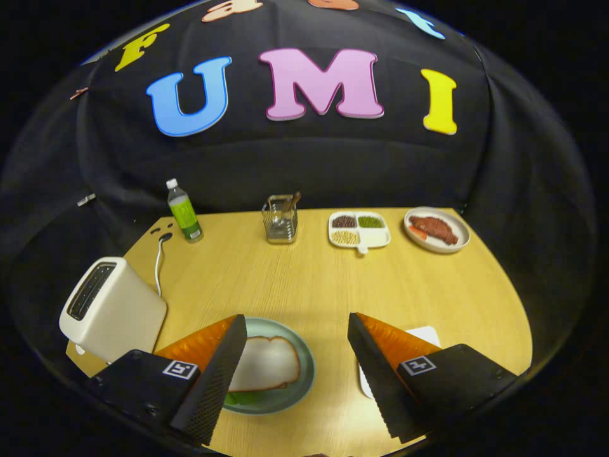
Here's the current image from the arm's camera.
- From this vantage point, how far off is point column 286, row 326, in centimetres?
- 29.0 cm
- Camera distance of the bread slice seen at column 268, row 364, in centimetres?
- 23.5 cm
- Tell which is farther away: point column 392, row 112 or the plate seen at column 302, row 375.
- Point column 392, row 112
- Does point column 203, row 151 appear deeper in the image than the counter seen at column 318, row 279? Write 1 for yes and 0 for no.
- 1
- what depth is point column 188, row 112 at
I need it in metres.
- 0.508 m
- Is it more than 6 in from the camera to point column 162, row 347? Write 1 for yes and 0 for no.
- 1
